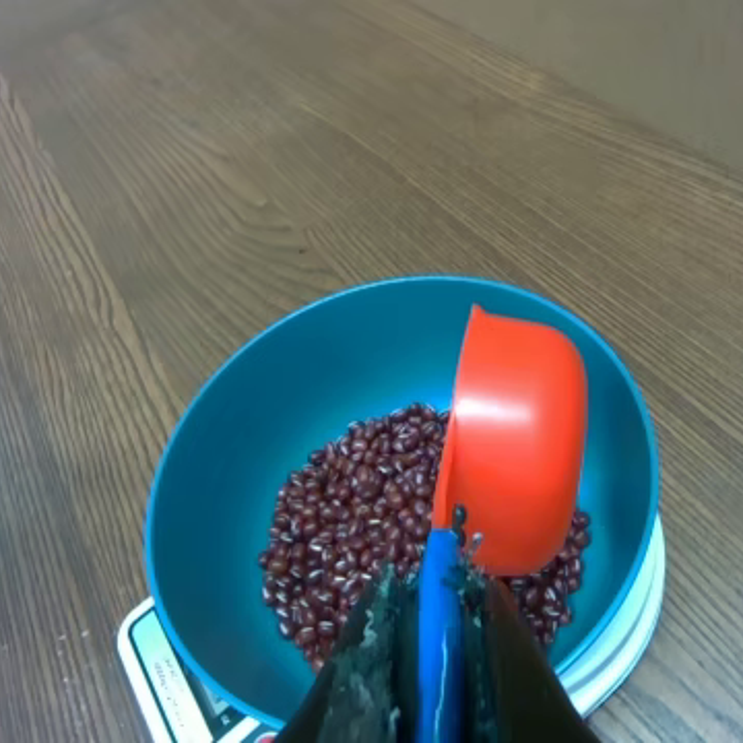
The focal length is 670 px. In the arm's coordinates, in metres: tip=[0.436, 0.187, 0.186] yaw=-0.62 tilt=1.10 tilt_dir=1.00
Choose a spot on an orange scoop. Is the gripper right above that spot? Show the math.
Orange scoop: pixel (512, 455)
Where the gripper would land: (457, 614)
Error right in the image ≈ 0.009 m
Error up in the image ≈ 0.039 m
Image right, in the arm's axes = (cos(yaw), sin(yaw)) = (cos(-0.62), sin(-0.62)) = (0.814, -0.581)
Image up, in the arm's axes = (-sin(yaw), cos(yaw)) = (0.581, 0.814)
Move = error right × image right + error up × image up = 0.009 × (0.814, -0.581) + 0.039 × (0.581, 0.814) = (0.030, 0.027) m
New position = tip + move = (0.436, 0.187) + (0.030, 0.027) = (0.466, 0.214) m
Distance to move = √(0.030² + 0.027²) = 0.040 m
Lined up (within 0.02 m)? 0.040 ≥ 0.02, so no
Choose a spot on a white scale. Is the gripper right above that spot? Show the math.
White scale: pixel (186, 713)
Where the gripper would land: (457, 614)
Error right in the image ≈ -0.125 m
Error up in the image ≈ 0.024 m, ignoring height (the point only appears below the landing spot because of the viewpoint)
Image right, in the arm's axes = (cos(yaw), sin(yaw)) = (cos(-0.62), sin(-0.62)) = (0.814, -0.581)
Image up, in the arm's axes = (-sin(yaw), cos(yaw)) = (0.581, 0.814)
Move = error right × image right + error up × image up = -0.125 × (0.814, -0.581) + 0.024 × (0.581, 0.814) = (-0.088, 0.092) m
New position = tip + move = (0.436, 0.187) + (-0.088, 0.092) = (0.348, 0.279) m
Distance to move = √((-0.088)² + 0.092²) = 0.127 m
Lined up (within 0.02 m)? 0.127 ≥ 0.02, so no
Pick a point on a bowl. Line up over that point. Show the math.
Bowl: pixel (356, 358)
Where the gripper would land: (457, 614)
Error right in the image ≈ -0.057 m
Error up in the image ≈ 0.151 m
Image right, in the arm's axes = (cos(yaw), sin(yaw)) = (cos(-0.62), sin(-0.62)) = (0.814, -0.581)
Image up, in the arm's axes = (-sin(yaw), cos(yaw)) = (0.581, 0.814)
Move = error right × image right + error up × image up = -0.057 × (0.814, -0.581) + 0.151 × (0.581, 0.814) = (0.041, 0.156) m
New position = tip + move = (0.436, 0.187) + (0.041, 0.156) = (0.477, 0.343) m
Distance to move = √(0.041² + 0.156²) = 0.161 m
Lined up already (within 0.02 m)? 0.161 ≥ 0.02, so no
